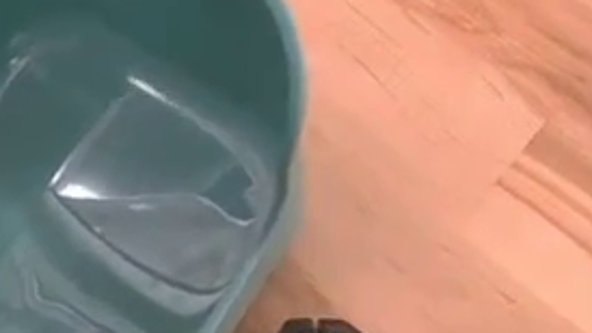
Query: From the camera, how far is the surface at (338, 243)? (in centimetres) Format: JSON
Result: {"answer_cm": 19.6}
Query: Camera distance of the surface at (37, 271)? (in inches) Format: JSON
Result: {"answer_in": 8.2}
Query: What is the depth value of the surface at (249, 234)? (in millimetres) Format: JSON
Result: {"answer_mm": 198}
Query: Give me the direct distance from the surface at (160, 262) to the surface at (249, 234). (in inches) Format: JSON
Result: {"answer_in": 1.1}
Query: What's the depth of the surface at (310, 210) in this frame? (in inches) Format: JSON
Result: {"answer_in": 7.9}
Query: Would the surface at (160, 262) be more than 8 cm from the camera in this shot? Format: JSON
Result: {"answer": true}
